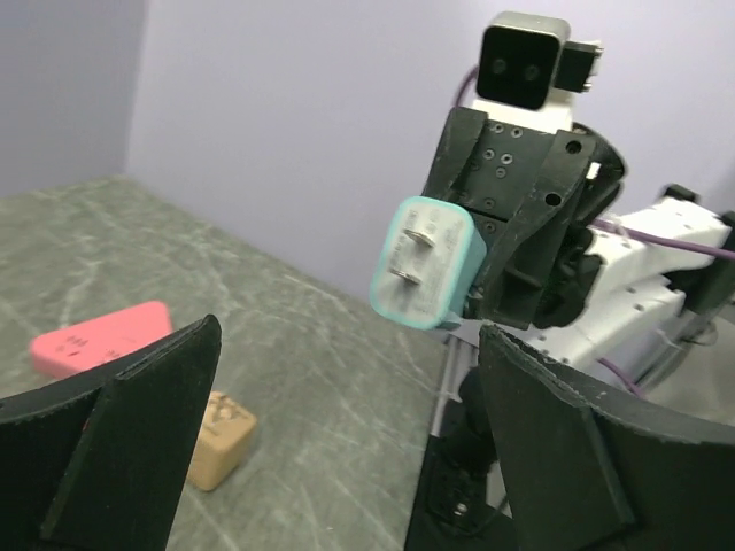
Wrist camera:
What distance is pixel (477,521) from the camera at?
Around 49 cm.
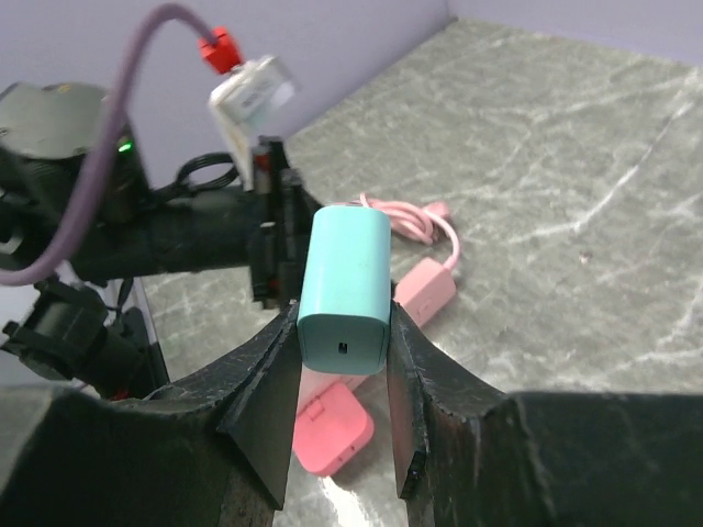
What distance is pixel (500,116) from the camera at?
Around 57 cm.
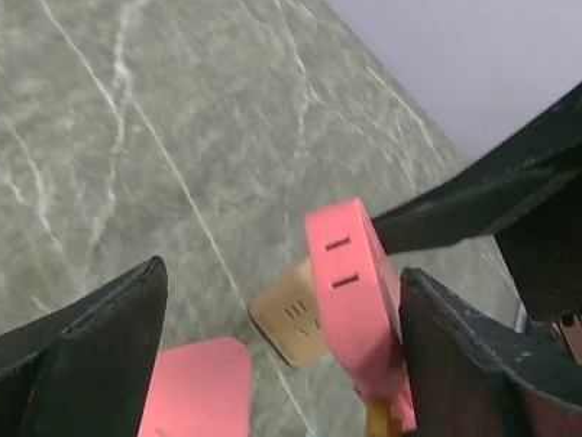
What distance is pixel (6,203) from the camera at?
Around 33 cm.
